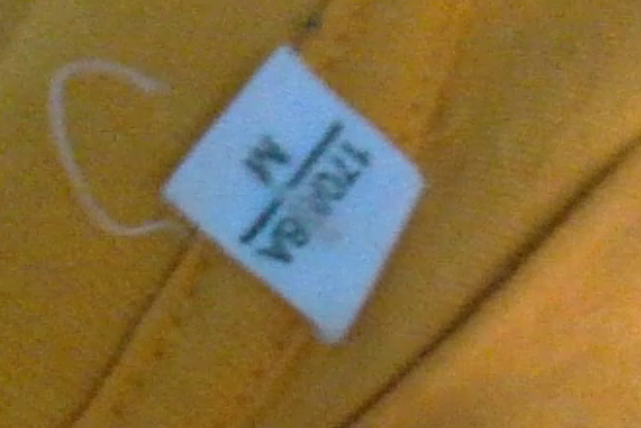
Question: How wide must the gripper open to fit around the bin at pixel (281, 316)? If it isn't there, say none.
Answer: none

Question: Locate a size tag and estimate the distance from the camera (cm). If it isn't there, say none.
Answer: (294, 189), 6.7 centimetres

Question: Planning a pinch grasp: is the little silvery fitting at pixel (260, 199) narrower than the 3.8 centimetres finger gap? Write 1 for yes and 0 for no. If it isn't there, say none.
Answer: none

